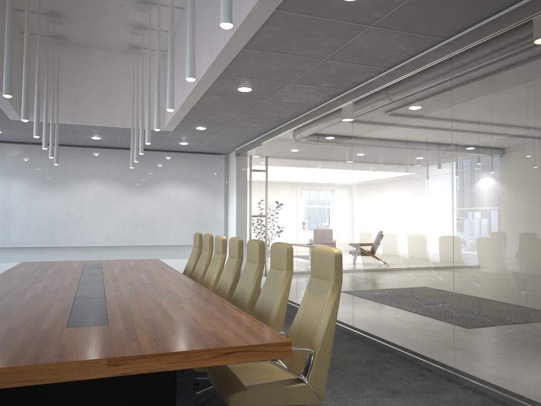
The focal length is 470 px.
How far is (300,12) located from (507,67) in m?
1.92

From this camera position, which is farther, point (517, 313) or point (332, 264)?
point (517, 313)

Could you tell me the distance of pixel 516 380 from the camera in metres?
4.04

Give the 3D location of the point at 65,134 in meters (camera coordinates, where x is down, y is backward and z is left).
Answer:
(-1.51, -10.31, 4.52)

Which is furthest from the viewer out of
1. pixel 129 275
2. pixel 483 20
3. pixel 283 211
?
pixel 283 211

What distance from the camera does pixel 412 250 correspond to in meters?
5.41

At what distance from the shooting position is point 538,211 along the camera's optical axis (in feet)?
12.7

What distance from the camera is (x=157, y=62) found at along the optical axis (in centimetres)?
528

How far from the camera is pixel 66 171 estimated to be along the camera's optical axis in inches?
459

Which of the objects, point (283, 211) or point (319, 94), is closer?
point (319, 94)

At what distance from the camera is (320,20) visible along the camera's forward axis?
4.41m

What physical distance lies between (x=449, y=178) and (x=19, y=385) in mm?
4172

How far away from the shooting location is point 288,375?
3.60 m

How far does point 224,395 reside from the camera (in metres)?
3.26

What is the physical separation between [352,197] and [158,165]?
7.14 meters

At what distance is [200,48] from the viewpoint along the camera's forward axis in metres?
6.24

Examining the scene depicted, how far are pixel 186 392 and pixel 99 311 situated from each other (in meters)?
1.29

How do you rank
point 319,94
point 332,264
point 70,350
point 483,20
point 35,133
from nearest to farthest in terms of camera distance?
point 70,350 → point 332,264 → point 483,20 → point 35,133 → point 319,94

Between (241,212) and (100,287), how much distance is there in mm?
6932

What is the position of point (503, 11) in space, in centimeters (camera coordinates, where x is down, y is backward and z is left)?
(-171, -419, -208)

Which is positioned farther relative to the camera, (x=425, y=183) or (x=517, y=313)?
(x=425, y=183)

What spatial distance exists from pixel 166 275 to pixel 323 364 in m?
3.20

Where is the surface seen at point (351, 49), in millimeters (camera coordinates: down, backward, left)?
(-1687, -5150, -891)
